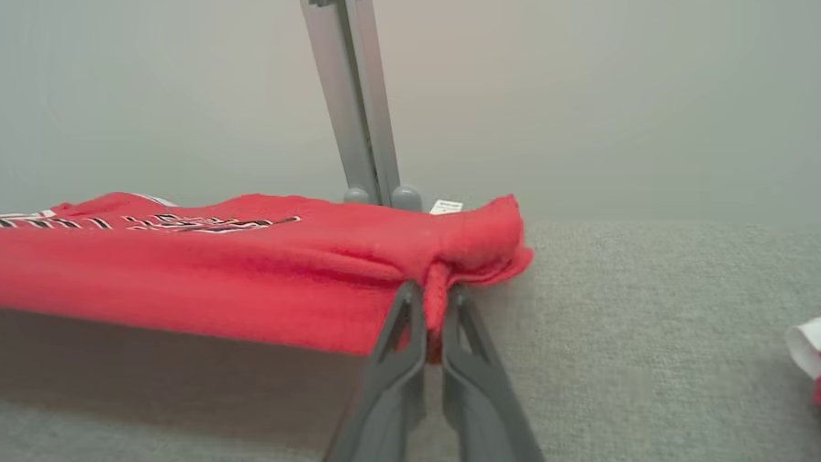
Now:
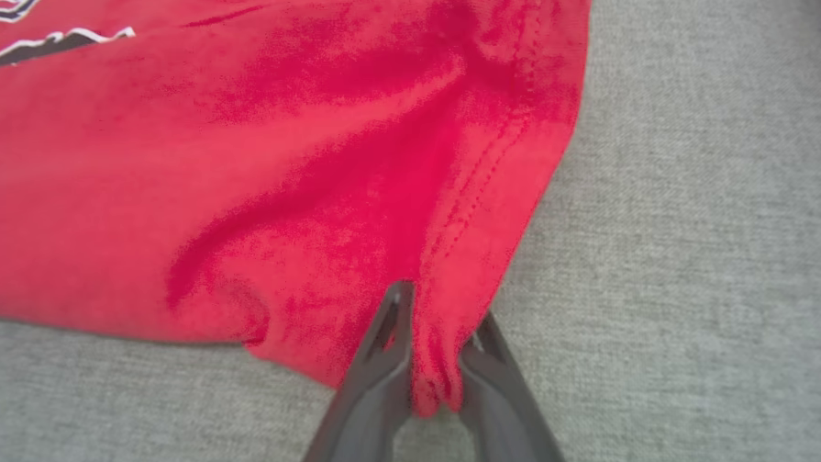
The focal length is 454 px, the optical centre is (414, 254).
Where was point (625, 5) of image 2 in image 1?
[625, 455]
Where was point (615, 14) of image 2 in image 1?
out of view
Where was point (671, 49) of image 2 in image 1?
out of view
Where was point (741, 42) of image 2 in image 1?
out of view
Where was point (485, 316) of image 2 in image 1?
moved
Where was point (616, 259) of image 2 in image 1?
out of view
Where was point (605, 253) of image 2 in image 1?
out of view
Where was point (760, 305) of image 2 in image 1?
out of view
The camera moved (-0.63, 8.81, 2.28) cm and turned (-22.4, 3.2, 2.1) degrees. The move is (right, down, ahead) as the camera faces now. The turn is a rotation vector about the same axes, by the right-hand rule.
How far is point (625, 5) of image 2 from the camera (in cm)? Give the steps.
Same point in image 1: (625, 455)
Lens distortion: small
Corrected for the turn = (625, 455) rotated by (22.4, -3.2, -2.1) degrees = (582, 257)
Disparity in y = 257 - 5 = 252 px
Pixels from centre = 257 - 254 = 3 px
Depth = (focal length * move down - pixels from centre * move ahead) / disparity = (454 * 8.81 - 3 * 2.28) / 252 = (3999.74 - 6.84) / 252 = 3992.9 / 252 = 15.8 cm
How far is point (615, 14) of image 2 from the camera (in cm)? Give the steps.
Same point in image 1: out of view, so can't triangulate
Depth ~ 15.3 cm
